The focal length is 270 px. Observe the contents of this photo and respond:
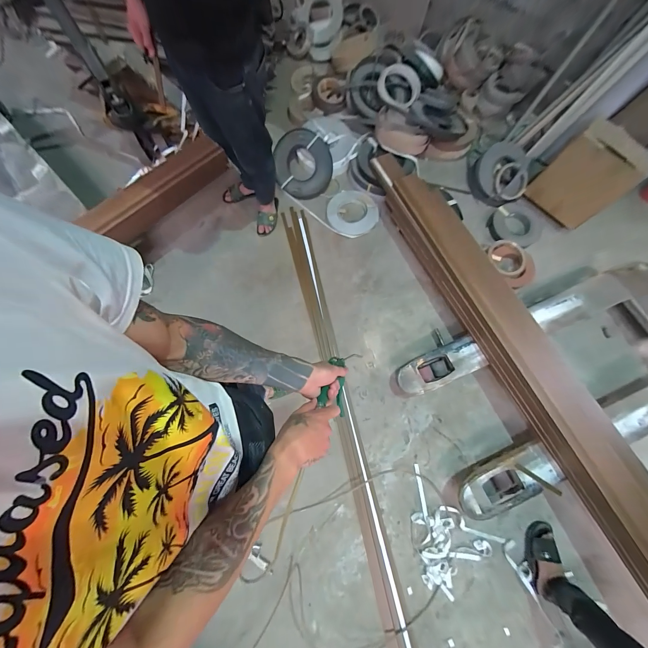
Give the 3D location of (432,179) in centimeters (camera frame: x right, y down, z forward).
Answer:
(65.6, -87.4, 165.9)

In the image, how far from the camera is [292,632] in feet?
3.45

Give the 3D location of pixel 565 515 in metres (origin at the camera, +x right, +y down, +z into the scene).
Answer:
(1.067, 0.846, 1.207)

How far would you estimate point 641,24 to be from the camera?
1070mm

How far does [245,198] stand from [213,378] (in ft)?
4.45

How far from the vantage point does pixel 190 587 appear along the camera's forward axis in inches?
11.43

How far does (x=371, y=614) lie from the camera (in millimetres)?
1069

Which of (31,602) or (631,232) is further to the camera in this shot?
(631,232)

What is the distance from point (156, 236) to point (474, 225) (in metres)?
1.68

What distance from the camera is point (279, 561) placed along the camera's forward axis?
107.9 centimetres

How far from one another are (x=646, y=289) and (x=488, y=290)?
2.272 feet

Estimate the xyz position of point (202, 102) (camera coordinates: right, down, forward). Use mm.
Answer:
(-408, -741, 917)

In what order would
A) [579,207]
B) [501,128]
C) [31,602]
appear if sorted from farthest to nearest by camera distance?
[501,128] → [579,207] → [31,602]

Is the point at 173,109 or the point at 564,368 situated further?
the point at 173,109

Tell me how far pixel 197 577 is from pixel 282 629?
117.4 centimetres

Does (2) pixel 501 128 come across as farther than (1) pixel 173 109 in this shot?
Yes

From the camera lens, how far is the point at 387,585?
3.631 feet

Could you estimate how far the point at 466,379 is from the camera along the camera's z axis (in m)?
1.29

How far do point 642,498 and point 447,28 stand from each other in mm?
2560

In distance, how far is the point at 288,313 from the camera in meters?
1.40

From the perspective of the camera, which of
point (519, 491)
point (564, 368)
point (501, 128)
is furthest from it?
point (501, 128)

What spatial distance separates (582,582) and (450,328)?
3.684 feet

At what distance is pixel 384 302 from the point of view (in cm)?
140.2
